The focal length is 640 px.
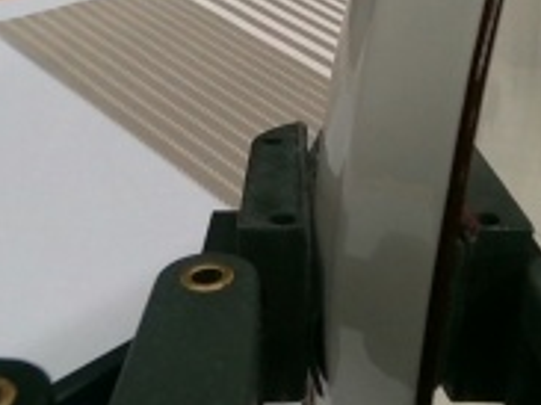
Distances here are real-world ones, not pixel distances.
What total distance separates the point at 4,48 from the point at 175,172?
15.2 centimetres

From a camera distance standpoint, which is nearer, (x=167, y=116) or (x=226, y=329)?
(x=226, y=329)

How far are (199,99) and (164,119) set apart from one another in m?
0.034

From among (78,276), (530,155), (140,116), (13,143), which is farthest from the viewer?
(140,116)

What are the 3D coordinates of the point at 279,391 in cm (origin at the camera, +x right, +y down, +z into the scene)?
(0.1, 2.4, 8.3)

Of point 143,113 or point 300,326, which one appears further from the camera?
point 143,113

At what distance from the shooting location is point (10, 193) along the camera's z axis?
308 mm

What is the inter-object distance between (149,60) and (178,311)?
37.3 cm

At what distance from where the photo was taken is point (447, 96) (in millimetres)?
64

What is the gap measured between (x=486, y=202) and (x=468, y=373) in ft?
0.069

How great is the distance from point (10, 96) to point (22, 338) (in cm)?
16.6

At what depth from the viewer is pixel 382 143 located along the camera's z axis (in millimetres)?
67

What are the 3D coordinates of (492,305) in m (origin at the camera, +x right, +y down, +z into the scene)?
(0.026, 0.012, 0.075)

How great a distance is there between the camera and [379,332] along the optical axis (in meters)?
0.071

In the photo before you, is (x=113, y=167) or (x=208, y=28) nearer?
(x=113, y=167)

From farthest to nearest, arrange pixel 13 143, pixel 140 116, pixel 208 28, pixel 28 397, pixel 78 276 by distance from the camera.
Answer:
pixel 208 28 > pixel 140 116 > pixel 13 143 > pixel 78 276 > pixel 28 397

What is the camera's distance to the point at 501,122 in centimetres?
19.7

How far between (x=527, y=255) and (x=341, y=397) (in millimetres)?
28

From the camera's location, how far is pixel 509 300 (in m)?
0.075

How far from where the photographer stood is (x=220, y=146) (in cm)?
36.6

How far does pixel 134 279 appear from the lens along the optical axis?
0.933ft

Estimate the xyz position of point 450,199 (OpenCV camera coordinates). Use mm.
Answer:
(18, 0, 65)

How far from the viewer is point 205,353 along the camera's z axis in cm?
6.1
